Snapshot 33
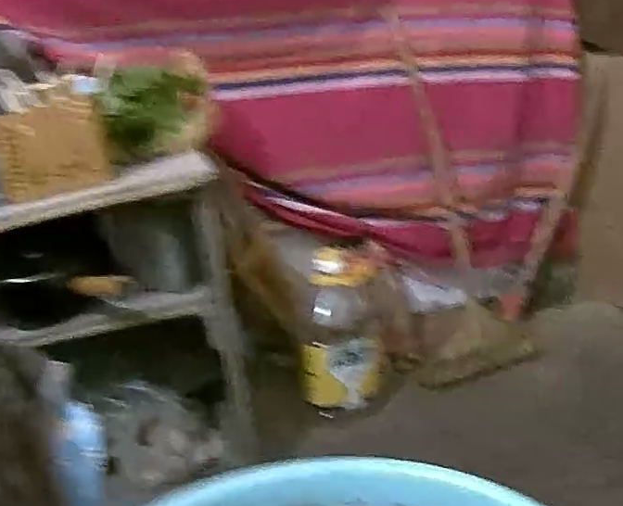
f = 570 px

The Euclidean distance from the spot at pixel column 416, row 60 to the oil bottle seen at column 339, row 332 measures 64 cm.
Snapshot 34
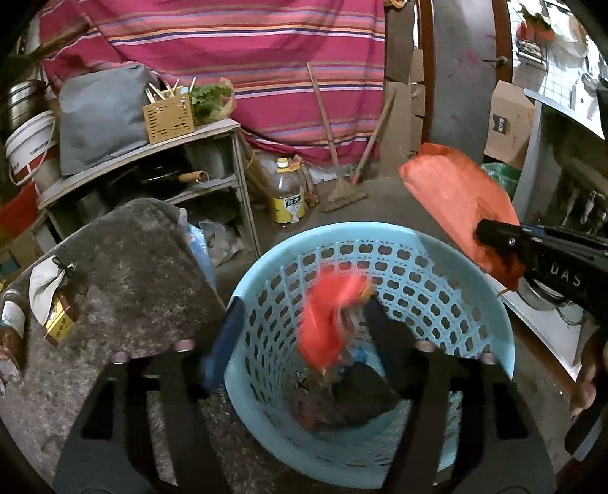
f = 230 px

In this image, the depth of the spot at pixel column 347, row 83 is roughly 109 cm.
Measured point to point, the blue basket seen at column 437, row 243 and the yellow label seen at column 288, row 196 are 85 cm apart.
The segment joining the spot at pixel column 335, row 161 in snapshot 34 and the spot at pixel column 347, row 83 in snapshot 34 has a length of 48 cm.
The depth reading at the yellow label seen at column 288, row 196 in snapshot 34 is 102 cm.
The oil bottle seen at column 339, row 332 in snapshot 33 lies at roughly 106 cm from the camera.
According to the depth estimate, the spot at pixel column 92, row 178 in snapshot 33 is 73 cm from the camera.
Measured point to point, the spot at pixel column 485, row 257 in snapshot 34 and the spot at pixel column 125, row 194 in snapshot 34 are 108 cm apart.
